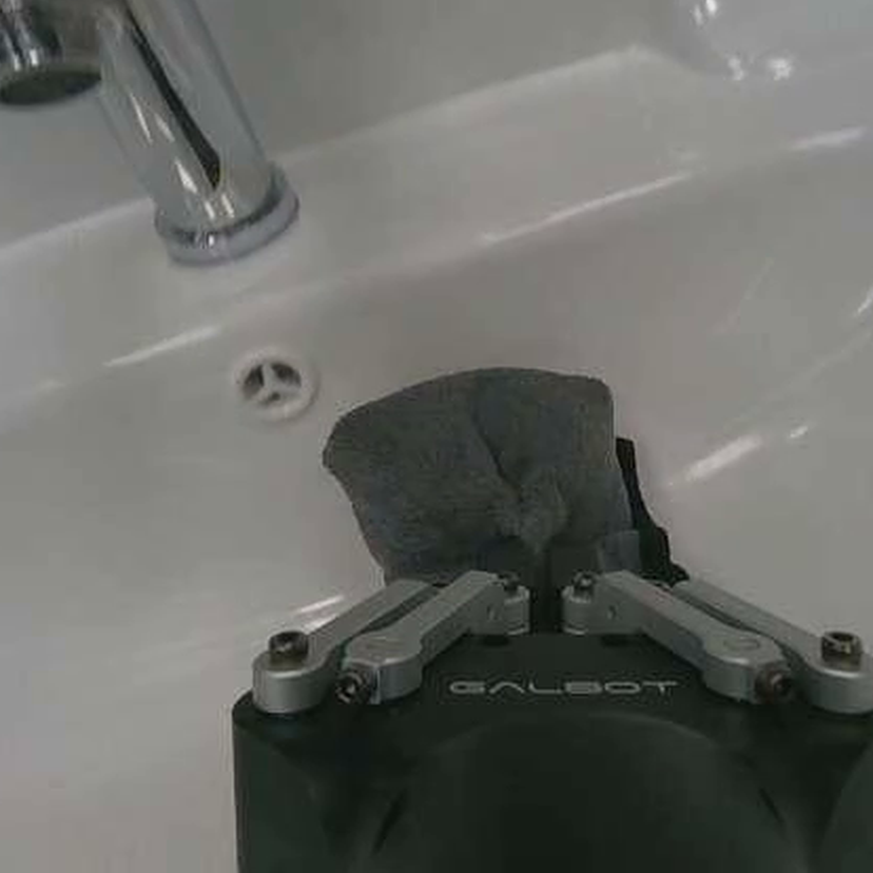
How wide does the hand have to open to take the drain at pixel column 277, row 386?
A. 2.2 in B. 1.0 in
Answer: B.
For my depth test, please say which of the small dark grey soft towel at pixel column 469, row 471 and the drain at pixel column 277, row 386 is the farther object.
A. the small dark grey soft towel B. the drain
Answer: B.
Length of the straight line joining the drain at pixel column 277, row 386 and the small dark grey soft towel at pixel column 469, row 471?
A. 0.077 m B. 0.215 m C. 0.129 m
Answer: A.
